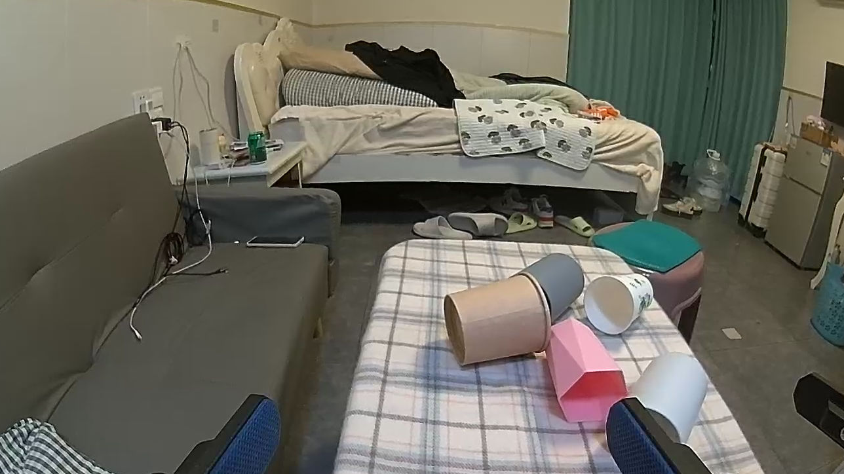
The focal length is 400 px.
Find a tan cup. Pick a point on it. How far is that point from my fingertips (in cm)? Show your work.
Where the fingertips would meet: pixel (441, 390), depth ≈ 13.1 cm
Tan cup: pixel (495, 321), depth ≈ 37.6 cm
Ahead = object depth - fingertip depth = 37.6 - 13.1 = 24.5 cm
Right of the fingertips ≈ 5.0 cm
Down from the fingertips ≈ -0.1 cm
Total distance = √(ahead² + right² + down²) = √(24.5² + 5.0² + (-0.1)²) = 25.0 cm
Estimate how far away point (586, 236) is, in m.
1.960
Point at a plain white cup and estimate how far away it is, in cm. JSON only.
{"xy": [614, 300], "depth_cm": 45.0}
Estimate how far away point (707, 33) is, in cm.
269.1
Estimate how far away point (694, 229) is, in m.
2.218
